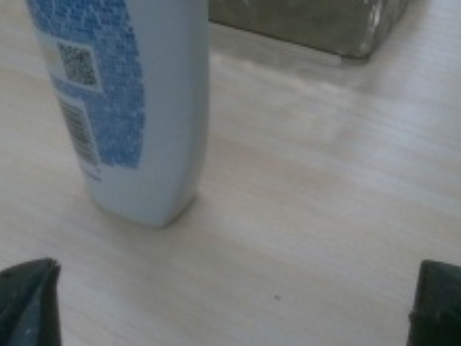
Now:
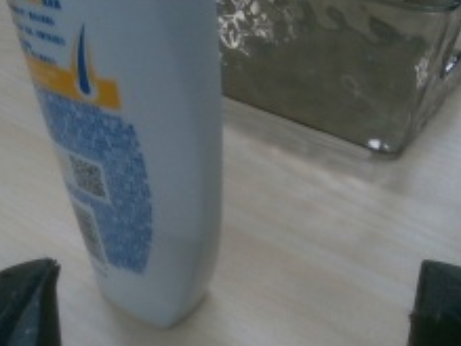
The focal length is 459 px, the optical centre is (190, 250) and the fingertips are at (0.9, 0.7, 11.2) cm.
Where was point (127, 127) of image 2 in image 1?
out of view
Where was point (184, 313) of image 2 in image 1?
[176, 213]
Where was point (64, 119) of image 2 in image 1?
[51, 0]
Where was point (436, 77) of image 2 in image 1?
out of view
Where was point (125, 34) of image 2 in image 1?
out of view
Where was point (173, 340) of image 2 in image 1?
[168, 237]
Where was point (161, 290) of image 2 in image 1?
[152, 195]
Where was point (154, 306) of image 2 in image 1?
[148, 210]
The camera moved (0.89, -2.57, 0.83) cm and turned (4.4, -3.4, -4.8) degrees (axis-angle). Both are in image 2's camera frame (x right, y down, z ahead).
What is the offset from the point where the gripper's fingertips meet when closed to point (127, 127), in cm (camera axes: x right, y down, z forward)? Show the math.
Match in image 1: out of view, so can't triangulate
Depth by eye: about 11.4 cm
Right of the camera = (x - centre x) * depth / focal length = (127 - 190) * 11.4 / 459 = -1.6 cm
Down from the camera = (y - centre y) * depth / focal length = (127 - 250) * 11.4 / 459 = -3.1 cm
From the fingertips = (right, down, depth) - fingertips = (-1.6, -3.1, 11.4) - (0.9, 0.7, 11.2) = (-2.5, -3.8, 0.2) cm
Between the fingers? no
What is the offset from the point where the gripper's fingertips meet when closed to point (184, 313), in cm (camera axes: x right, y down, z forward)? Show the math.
Match in image 1: (176, 213)
Lens distortion: small
With the camera's turn undone = (176, 213) rotated by (-4.4, 3.4, 4.8) degrees = (205, 248)
Parallax in y = 248 - 313 = -65 px
Pixels from centre = 248 - 250 = -2 px
Depth = (focal length * move down - pixels from centre * move ahead) / parallax = (459 * (-2.57) - (-2) * 0.83) / (-65) = (-1179.63 - (-1.66)) / (-65) = -1177.97 / (-65) = 18.1 cm
Right of the camera = (x - centre x) * depth / focal length = (184 - 190) * 18.1 / 459 = -0.2 cm
Down from the camera = (y - centre y) * depth / focal length = (313 - 250) * 18.1 / 459 = 2.5 cm
From the fingertips = (right, down, depth) - fingertips = (-0.2, 2.5, 18.1) - (0.9, 0.7, 11.2) = (-1.1, 1.8, 6.9) cm
Between the fingers? no
